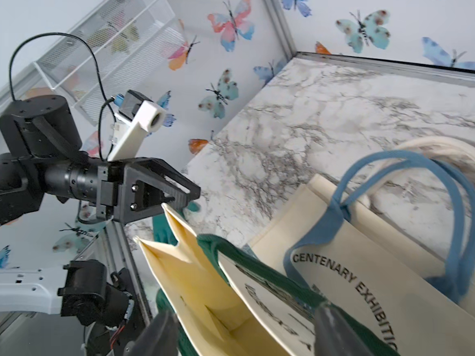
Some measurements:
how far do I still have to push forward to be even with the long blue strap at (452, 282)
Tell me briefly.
I'd say 17.1 centimeters.
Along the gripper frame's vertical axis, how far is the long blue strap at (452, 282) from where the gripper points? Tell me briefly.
It's 16.2 centimeters down.
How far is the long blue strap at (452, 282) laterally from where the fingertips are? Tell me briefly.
My estimate is 24.7 centimeters to the right.
